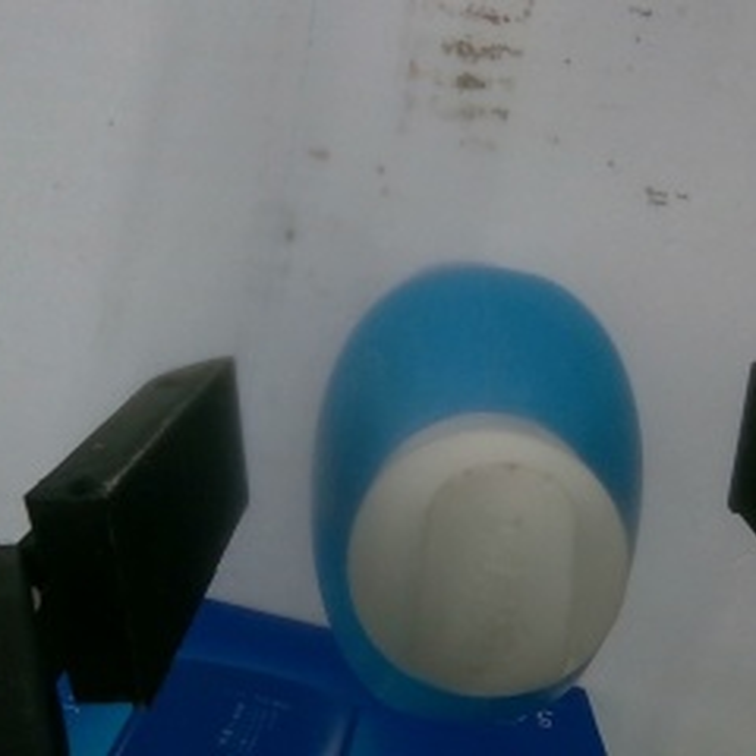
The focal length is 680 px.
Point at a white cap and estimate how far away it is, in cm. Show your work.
Position in the image: (489, 552)
Endpoints: (366, 496), (611, 619)
Apparent size = √((611 − 366)² + (619 − 496)²) = 274 px
Physical size ≈ 3.3 cm
Depth = focal length × physical size / apparent size = 680 × 3.3 / 274 = 8.2 cm
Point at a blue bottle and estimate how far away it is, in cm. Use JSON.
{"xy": [480, 439], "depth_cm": 8.2}
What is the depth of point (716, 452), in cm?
26.4
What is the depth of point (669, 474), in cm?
26.6
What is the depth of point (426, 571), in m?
0.08
